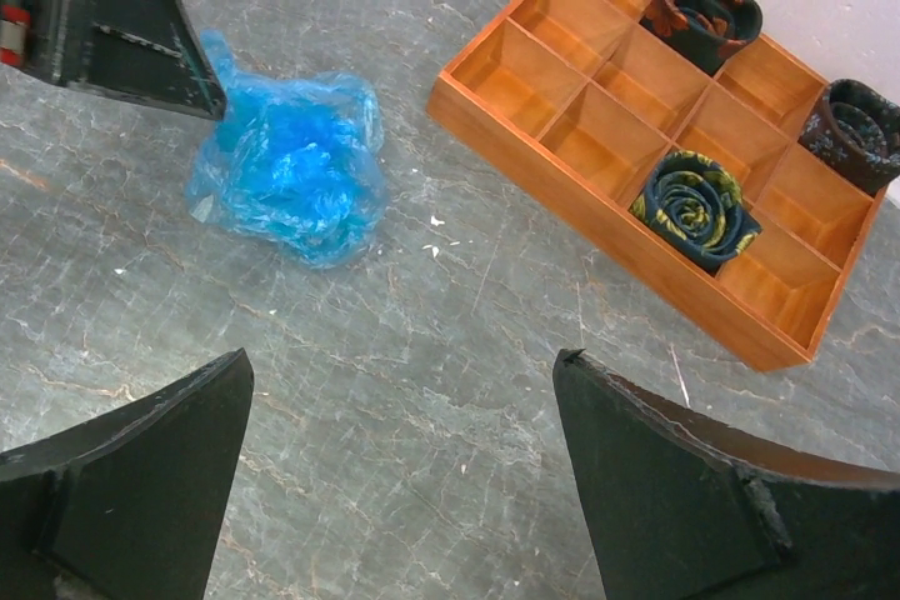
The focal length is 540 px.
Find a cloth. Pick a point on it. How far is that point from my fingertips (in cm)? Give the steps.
Where the fingertips would meet: pixel (401, 362), depth: about 15.0 cm
Cloth: pixel (688, 205), depth: about 41.8 cm
Forward = object depth - fingertip depth = 41.8 - 15.0 = 26.8 cm
Right of the fingertips: about 22.0 cm
Down from the fingertips: about -9.2 cm
Straight-line distance = sqrt(forward^2 + right^2 + down^2) = sqrt(26.8^2 + 22.0^2 + (-9.2)^2) = 35.9 cm
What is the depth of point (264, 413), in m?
0.353
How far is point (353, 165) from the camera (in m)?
0.332
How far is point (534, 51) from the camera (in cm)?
44.0
